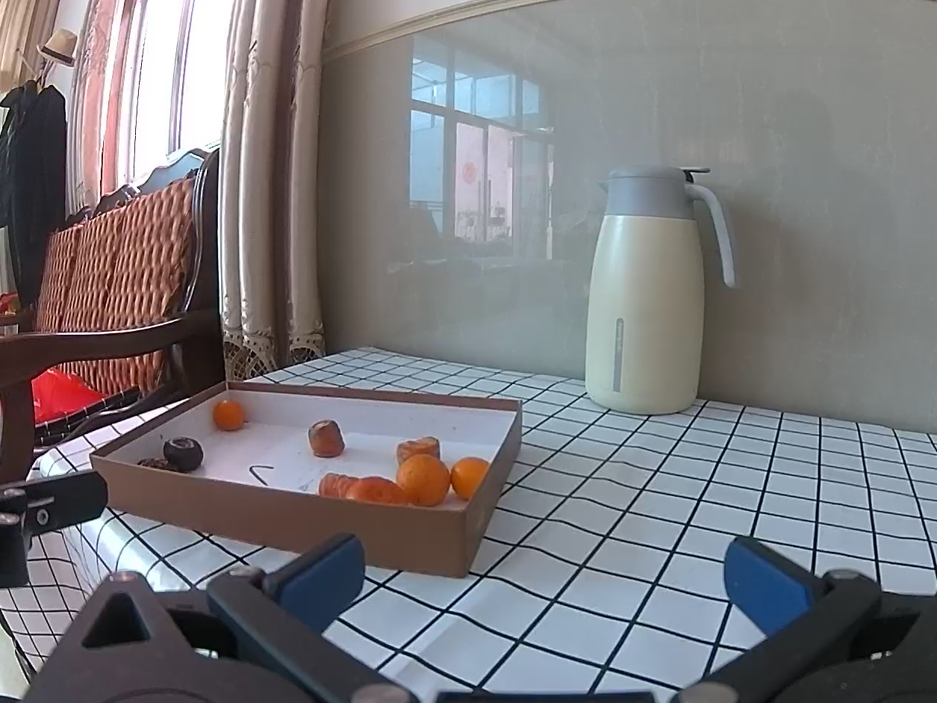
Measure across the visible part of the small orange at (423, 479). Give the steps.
Actual size ≈ 3.9 cm
Edges: (405, 460), (443, 499)
Size in the image = sqrt((443 - 405)^2 + (499 - 460)^2) = 54 px
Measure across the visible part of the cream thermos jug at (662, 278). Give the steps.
Actual size ≈ 26.8 cm
Edges: (651, 414), (672, 167)
Size in the image = sqrt((672 - 651)^2 + (414 - 167)^2) = 248 px
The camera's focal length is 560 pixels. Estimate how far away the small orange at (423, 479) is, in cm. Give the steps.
Depth = focal length * actual size / size in the image = 560 * 3.9 / 54 = 40.4 cm
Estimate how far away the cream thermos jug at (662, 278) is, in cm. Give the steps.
Depth = focal length * actual size / size in the image = 560 * 26.8 / 248 = 60.5 cm
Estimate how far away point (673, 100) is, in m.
0.604
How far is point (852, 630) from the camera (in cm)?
7.0
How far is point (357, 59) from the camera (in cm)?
79.4
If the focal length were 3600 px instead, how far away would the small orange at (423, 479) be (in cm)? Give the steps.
Depth = focal length * actual size / size in the image = 3600 * 3.9 / 54 = 260.0 cm
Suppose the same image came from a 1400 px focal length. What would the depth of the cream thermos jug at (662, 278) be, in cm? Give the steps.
Depth = focal length * actual size / size in the image = 1400 * 26.8 / 248 = 151.3 cm
